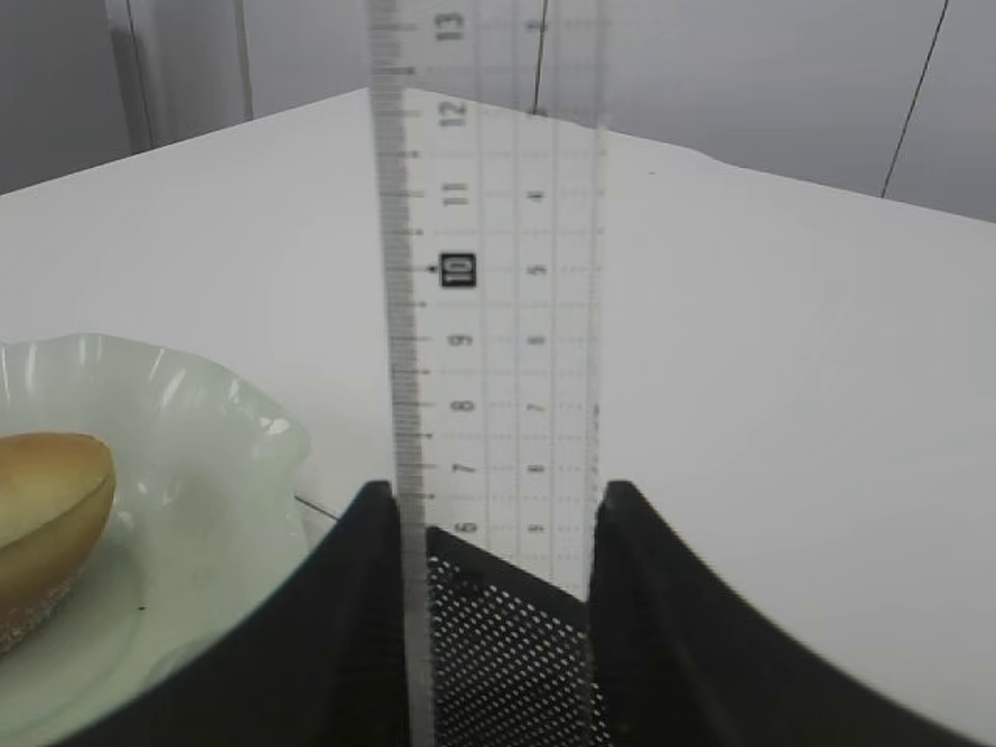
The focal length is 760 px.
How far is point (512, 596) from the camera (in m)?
0.123
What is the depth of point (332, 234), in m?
0.579
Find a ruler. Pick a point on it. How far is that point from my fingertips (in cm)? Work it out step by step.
Where the fingertips would meet: at (493, 503), depth ≈ 12.1 cm
Ruler: at (486, 94), depth ≈ 10.4 cm
Forward = object depth - fingertip depth = 10.4 - 12.1 = -1.7 cm
Right of the fingertips ≈ -0.1 cm
Down from the fingertips ≈ -5.9 cm
Total distance = sqrt(forward^2 + right^2 + down^2) = sqrt((-1.7)^2 + (-0.1)^2 + (-5.9)^2) = 6.1 cm
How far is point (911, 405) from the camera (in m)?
0.422
